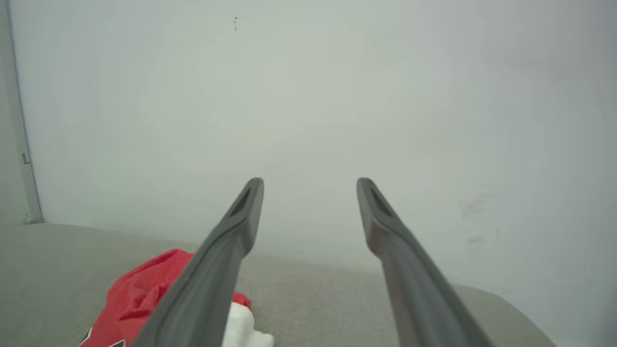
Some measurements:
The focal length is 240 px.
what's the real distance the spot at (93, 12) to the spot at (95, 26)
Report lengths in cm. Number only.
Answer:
3.7
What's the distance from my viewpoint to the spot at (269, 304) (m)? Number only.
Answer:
0.349
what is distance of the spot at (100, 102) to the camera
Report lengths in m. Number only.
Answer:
0.679
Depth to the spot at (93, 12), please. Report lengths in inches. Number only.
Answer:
24.6
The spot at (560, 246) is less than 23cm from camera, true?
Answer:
Nope.
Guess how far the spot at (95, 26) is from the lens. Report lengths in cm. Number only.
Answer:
63.3
